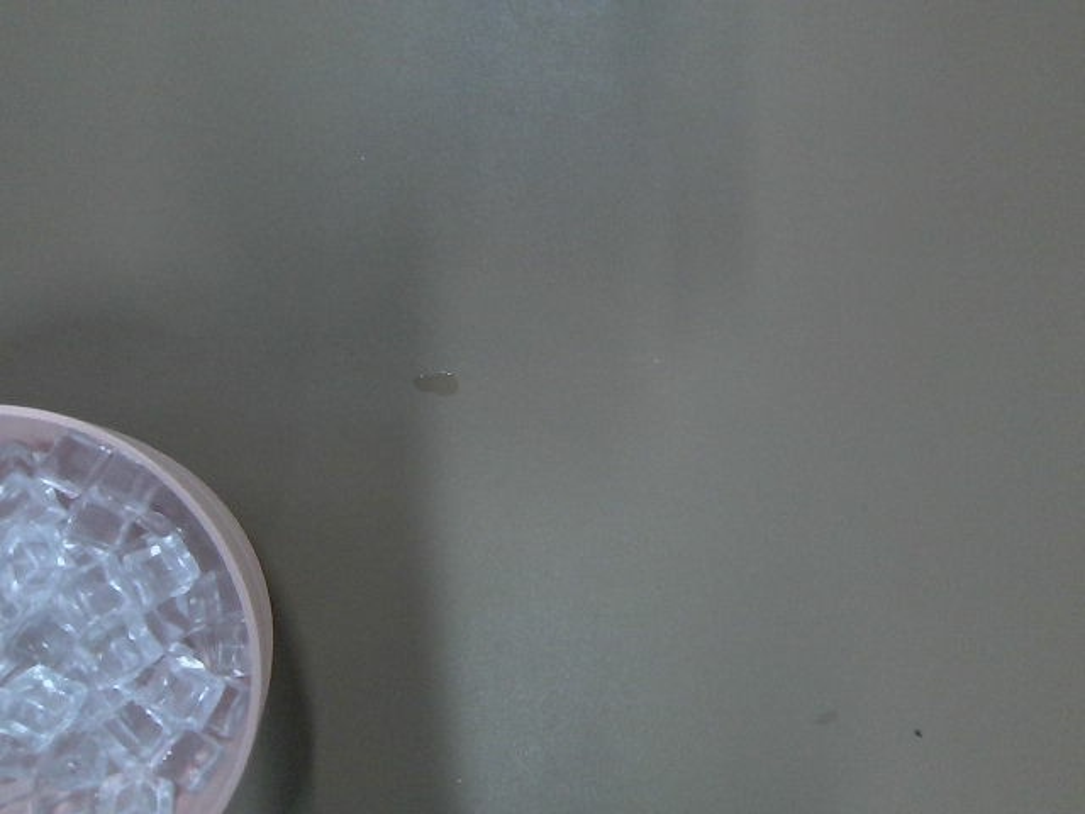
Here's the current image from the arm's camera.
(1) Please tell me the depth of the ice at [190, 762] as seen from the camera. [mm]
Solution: ~335 millimetres
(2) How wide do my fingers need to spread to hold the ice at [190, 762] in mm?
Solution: ~21 millimetres
